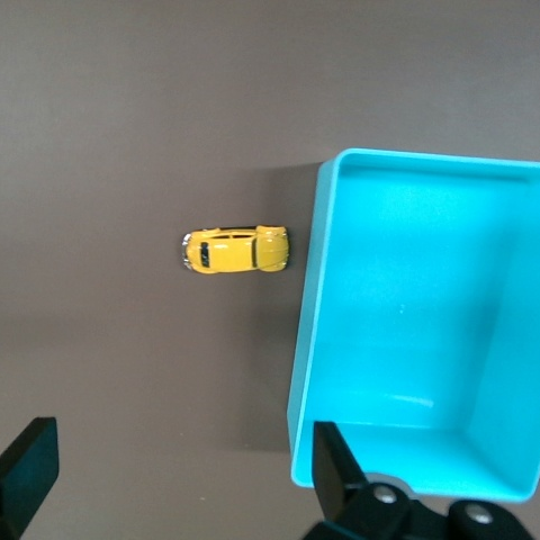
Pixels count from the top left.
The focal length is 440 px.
If something struck the turquoise bin at pixel (x=435, y=334) on its left as seen in the photo, would the turquoise bin at pixel (x=435, y=334) move toward the middle or the edge of the frame?
the edge
When the turquoise bin at pixel (x=435, y=334) is dragged toward the photo's centre, which side of it leads, right or left?
left
